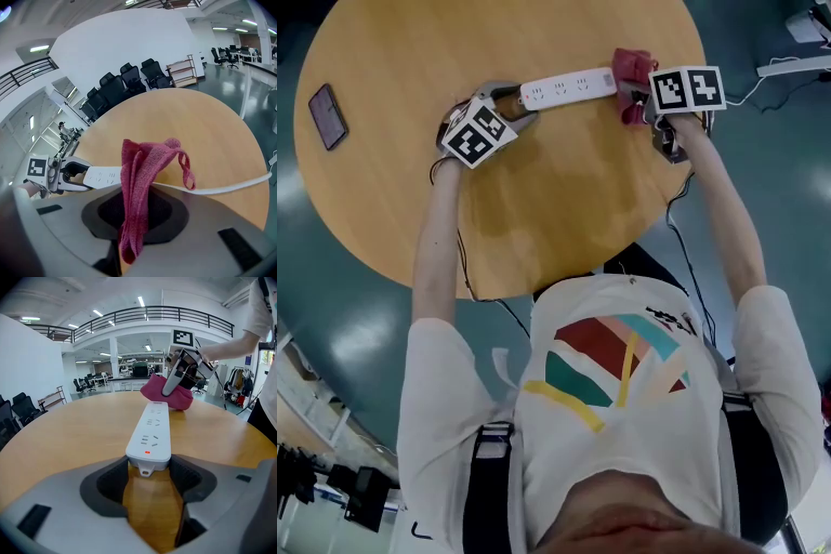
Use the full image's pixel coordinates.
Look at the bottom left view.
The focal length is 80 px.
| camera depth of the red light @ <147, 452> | 0.093 m |
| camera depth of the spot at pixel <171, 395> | 0.209 m |
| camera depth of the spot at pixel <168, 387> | 0.197 m |
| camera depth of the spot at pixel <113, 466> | 0.072 m |
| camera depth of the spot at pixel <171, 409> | 0.251 m |
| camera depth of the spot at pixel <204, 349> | 0.139 m |
